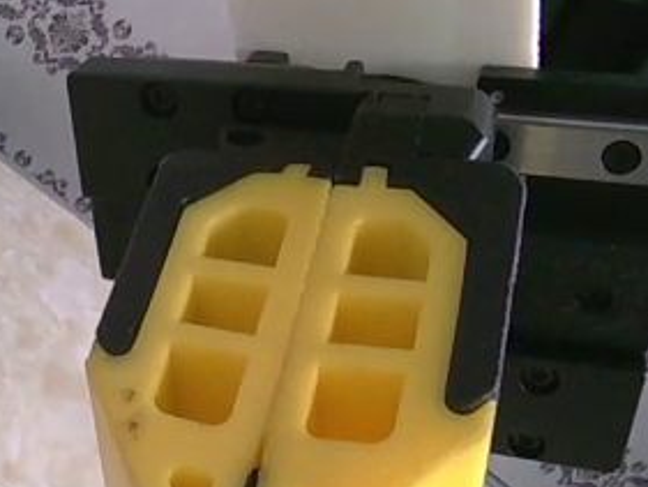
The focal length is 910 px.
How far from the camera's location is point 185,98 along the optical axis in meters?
0.15

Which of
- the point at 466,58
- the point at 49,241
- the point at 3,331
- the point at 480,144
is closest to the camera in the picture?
the point at 480,144

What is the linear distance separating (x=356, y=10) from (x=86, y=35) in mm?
564

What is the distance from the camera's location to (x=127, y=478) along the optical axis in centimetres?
10.4

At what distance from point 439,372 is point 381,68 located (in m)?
0.07

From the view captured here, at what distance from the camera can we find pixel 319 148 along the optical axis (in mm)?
140

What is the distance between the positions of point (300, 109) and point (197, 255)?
1.43 inches

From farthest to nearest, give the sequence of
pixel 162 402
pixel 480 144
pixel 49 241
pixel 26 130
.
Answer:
pixel 26 130 → pixel 49 241 → pixel 480 144 → pixel 162 402

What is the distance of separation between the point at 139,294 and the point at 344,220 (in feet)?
0.10

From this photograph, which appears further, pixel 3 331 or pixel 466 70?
pixel 3 331

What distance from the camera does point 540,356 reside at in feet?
0.52

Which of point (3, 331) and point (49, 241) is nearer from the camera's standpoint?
point (3, 331)

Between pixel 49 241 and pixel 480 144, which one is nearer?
pixel 480 144

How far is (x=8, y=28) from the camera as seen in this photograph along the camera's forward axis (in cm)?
66.8

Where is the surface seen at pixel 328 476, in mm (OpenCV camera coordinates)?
(0, 26, 101)

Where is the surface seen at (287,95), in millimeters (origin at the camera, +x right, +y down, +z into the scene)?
(-6, -23, 147)

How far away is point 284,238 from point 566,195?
5.5cm

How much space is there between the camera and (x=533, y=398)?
16.2 cm

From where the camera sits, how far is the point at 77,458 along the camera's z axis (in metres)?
0.47

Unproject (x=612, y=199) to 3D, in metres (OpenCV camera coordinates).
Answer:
(0.046, -0.007, 0.154)

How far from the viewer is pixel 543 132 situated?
151mm

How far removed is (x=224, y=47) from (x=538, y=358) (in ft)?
1.81

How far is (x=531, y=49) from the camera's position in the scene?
0.15m
